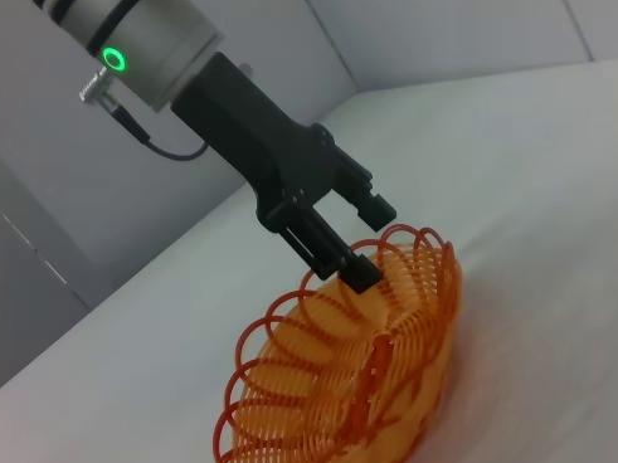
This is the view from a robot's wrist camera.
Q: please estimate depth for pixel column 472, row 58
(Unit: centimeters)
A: 74.7 centimeters
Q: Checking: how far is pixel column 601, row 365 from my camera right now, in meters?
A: 0.344 meters
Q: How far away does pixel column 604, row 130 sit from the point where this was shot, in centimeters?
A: 51.8 centimeters
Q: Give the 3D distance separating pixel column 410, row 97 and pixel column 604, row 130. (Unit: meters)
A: 0.330 meters
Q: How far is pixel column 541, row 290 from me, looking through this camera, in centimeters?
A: 41.5 centimeters
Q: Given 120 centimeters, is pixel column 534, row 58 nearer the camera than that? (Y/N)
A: Y
